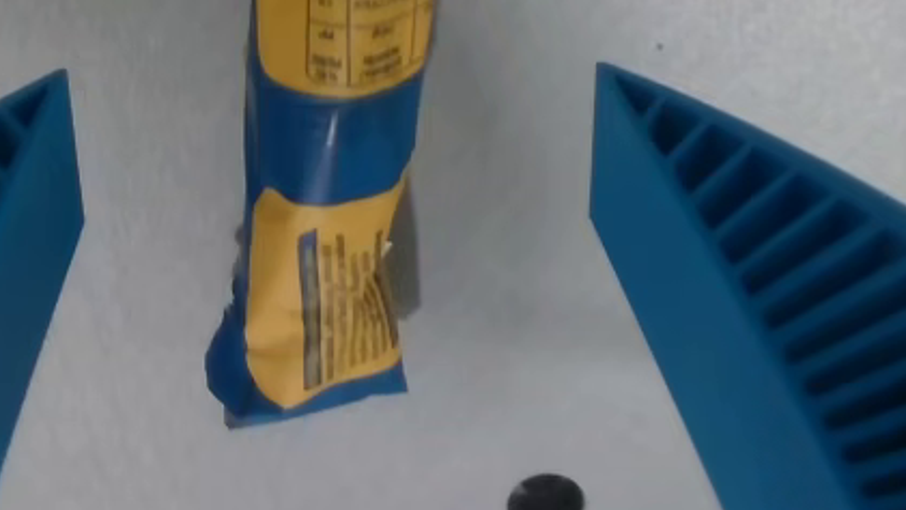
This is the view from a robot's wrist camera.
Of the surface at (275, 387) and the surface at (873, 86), the surface at (275, 387) is higher.
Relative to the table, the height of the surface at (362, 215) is 33 millimeters.
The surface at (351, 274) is 33 millimeters above the table.
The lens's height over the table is 235 millimeters.
